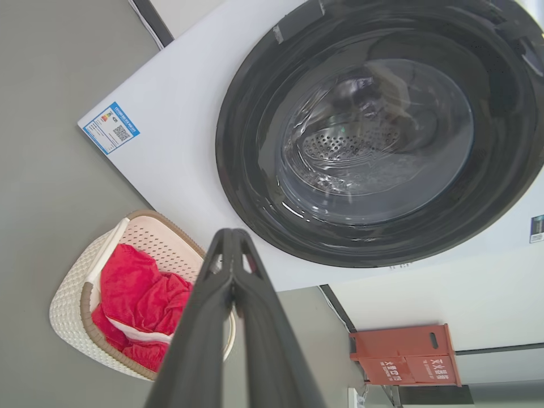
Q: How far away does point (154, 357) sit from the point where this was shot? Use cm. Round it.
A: 44cm
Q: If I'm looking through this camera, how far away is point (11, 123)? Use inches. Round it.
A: 17in
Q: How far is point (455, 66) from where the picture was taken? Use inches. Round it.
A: 15in
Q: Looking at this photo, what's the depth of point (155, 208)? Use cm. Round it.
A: 63cm
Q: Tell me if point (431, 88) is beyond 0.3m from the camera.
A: yes
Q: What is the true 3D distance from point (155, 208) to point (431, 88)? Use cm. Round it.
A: 58cm
